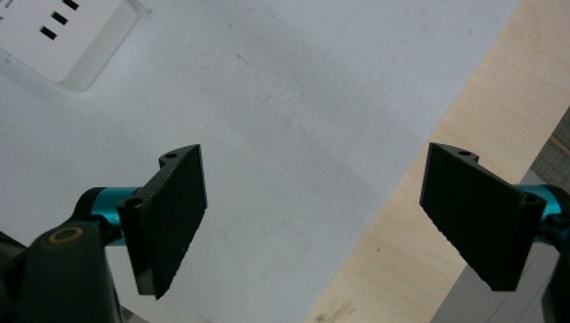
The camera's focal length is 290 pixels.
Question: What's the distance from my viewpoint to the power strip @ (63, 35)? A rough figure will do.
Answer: 9 inches, roughly.

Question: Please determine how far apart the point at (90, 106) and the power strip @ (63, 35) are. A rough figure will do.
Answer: Straight line: 2 inches.

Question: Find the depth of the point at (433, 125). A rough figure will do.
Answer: That's 11 inches.

